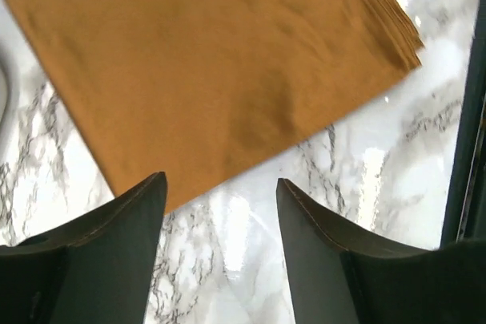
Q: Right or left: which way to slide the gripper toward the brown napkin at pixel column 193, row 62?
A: Easy: left.
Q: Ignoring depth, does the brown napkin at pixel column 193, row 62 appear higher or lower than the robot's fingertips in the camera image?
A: The brown napkin at pixel column 193, row 62 is higher in the camera image.
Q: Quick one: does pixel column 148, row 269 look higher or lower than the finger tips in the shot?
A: In the shot, pixel column 148, row 269 appears lower than the finger tips.
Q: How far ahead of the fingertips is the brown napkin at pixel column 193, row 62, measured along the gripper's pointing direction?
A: 11.5 cm ahead.
